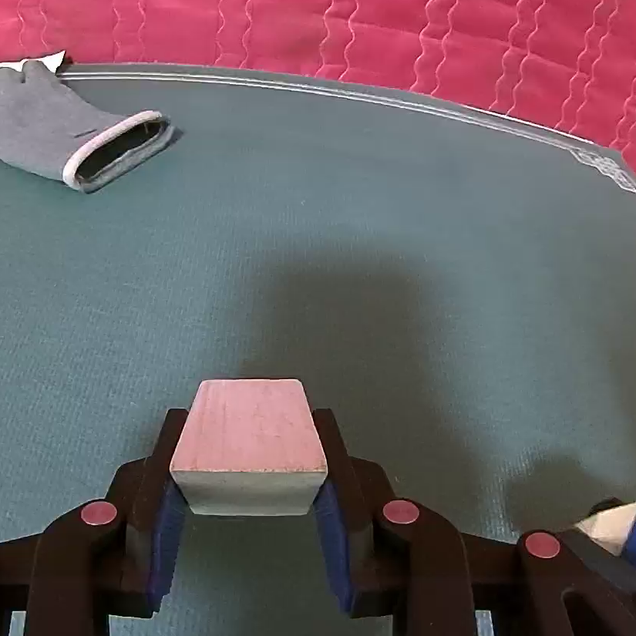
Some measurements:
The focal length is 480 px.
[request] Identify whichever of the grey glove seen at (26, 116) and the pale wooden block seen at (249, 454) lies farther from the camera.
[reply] the grey glove
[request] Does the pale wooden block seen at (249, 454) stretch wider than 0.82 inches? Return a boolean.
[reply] true
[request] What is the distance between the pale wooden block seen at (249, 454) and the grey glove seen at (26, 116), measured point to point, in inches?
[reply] about 11.3 inches
